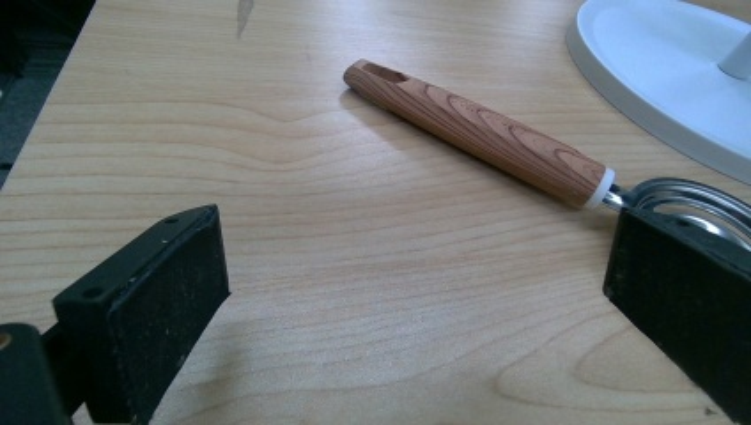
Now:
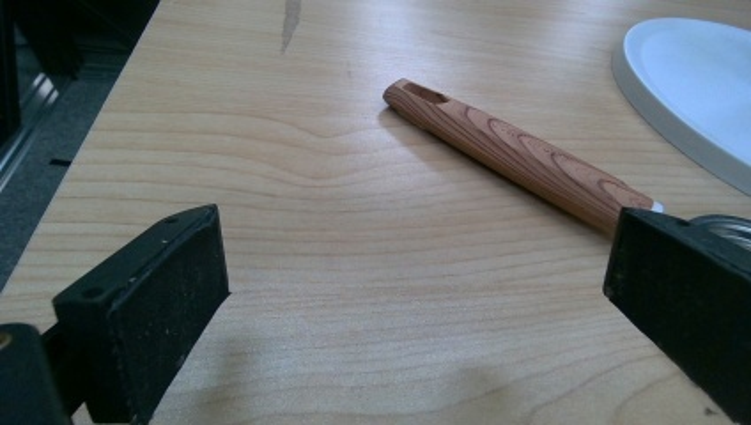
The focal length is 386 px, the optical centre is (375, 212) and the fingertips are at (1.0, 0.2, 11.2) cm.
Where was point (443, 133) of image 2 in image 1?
[404, 112]
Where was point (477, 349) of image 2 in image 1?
[445, 318]
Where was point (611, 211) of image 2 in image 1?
[568, 179]
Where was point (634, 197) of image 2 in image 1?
[589, 164]
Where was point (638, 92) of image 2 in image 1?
[592, 67]
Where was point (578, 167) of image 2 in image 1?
[535, 138]
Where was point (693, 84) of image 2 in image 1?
[642, 56]
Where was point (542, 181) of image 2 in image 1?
[502, 154]
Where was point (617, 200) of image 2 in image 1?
[572, 169]
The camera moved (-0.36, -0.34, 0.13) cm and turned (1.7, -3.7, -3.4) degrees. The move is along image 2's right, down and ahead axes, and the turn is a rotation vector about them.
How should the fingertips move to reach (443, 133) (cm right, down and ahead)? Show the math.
Same point in image 1: (404, 112)
Lens distortion: small
Without the rotation = (404, 112) rotated by (-1.7, 3.7, 3.4) degrees = (434, 126)
Disparity in x = 434 − 443 = -9 px, too small to triangulate
Estimated depth ≈ 16.8 cm
Right of the camera = (x − centre x) × depth ÷ focal length = (443 − 375) × 16.8 ÷ 386 = 3.0 cm
Down from the camera = (y − centre y) × depth ÷ focal length = (133 − 212) × 16.8 ÷ 386 = -3.4 cm
From the fingertips = (right, down, depth) − fingertips = (3.0, -3.4, 16.8) − (1.0, 0.2, 11.2) = (2.0, -3.6, 5.6) cm
Between the fingers? no
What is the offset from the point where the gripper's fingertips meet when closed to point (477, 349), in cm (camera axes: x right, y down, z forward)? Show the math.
Same point in image 1: (445, 318)
Lens distortion: small
Without the rotation = (445, 318) rotated by (-1.7, 3.7, 3.4) degrees = (465, 337)
Disparity in x = 465 − 477 = -12 px
Pixels from centre = 465 − 375 = 90 px
Depth = (focal length × move right − pixels from centre × move ahead) ÷ disparity = (386 × (-0.36) − 90 × 0.13) ÷ (-12) = (-138.96 − 11.7) ÷ (-12) = -150.66 ÷ (-12) = 12.6 cm
Right of the camera = (x − centre x) × depth ÷ focal length = (477 − 375) × 12.6 ÷ 386 = 3.3 cm
Down from the camera = (y − centre y) × depth ÷ focal length = (349 − 212) × 12.6 ÷ 386 = 4.5 cm
From the fingertips = (right, down, depth) − fingertips = (3.3, 4.5, 12.6) − (1.0, 0.2, 11.2) = (2.3, 4.3, 1.4) cm
Between the fingers? no
